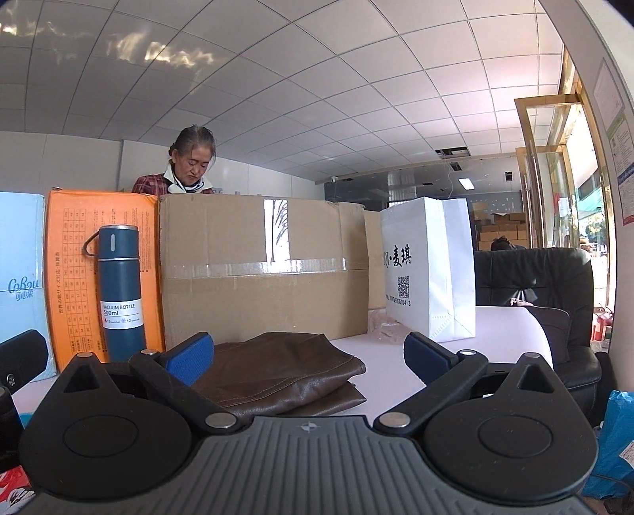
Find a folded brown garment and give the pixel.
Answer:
(277,372)

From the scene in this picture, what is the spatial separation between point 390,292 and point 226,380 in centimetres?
44.4

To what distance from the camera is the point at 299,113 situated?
10.825 ft

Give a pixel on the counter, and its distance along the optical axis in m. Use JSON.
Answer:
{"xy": [380, 356], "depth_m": 0.471}

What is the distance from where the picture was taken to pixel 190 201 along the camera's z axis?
467 millimetres

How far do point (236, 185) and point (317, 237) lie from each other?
4609 mm

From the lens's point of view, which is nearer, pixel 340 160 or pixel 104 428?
pixel 104 428

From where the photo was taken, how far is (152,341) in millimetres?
441

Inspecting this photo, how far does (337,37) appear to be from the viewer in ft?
6.22

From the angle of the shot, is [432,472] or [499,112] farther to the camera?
[499,112]

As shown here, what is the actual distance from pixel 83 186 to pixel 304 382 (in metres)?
4.15

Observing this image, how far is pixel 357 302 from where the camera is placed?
619 mm

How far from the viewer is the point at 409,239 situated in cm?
55.0

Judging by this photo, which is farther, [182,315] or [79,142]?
[79,142]

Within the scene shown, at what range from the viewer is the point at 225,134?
12.396 feet

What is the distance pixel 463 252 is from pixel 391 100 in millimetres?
3100

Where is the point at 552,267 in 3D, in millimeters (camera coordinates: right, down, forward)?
(1307, 19, 1164)

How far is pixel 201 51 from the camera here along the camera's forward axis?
6.346ft

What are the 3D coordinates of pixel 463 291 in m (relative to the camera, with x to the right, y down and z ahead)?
(0.292, 0.051, 0.494)
